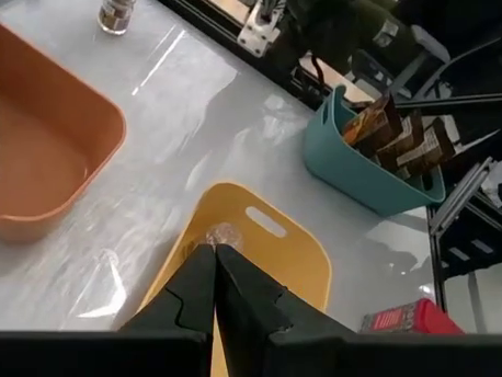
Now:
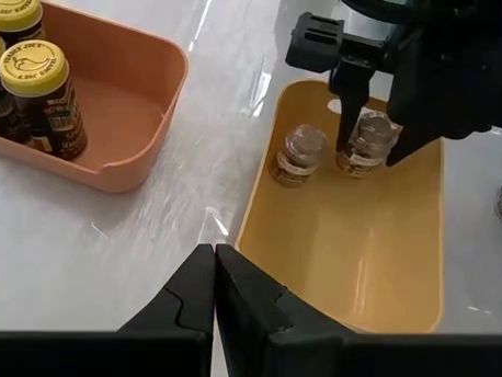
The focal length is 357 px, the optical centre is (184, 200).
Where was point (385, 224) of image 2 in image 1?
hidden
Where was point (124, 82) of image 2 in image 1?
[56, 124]
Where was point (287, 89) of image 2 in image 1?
[215, 186]
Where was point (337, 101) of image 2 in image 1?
[254, 209]
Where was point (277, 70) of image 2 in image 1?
[208, 157]
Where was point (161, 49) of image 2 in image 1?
[104, 108]
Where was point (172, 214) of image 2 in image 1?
[66, 277]
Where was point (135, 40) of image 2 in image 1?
[80, 90]
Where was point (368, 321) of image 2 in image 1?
out of view
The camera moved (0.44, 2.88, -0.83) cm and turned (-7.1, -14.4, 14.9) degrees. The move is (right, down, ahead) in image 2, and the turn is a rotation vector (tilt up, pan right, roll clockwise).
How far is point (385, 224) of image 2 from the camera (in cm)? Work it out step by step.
Same point in image 1: hidden, so can't triangulate
Depth ≈ 33.2 cm
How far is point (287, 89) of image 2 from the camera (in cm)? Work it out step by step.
Same point in image 1: (215, 186)
Lens distortion: small
Without the rotation = (215, 186) rotated by (7.1, 14.4, -14.9) degrees = (299, 119)
Parallax in y = 119 − 89 = 30 px
Pixels from centre = 119 − 200 = -81 px
Depth = (focal length × move down − pixels from centre × move ahead) / parallax = (357 × 2.88 − (-81) × (-0.83)) / 30 = (1028.16 − 67.23) / 30 = 960.93 / 30 = 32.0 cm
